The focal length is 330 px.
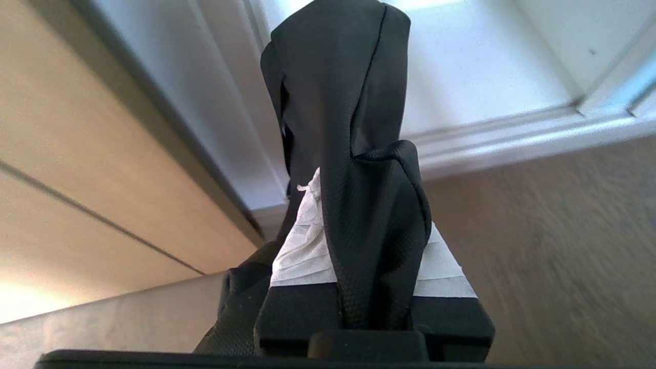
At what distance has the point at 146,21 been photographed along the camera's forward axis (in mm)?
335

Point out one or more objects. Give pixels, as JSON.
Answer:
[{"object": "ribbed floor track", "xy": [512, 139]}]

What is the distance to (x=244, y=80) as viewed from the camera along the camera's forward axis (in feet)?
1.477
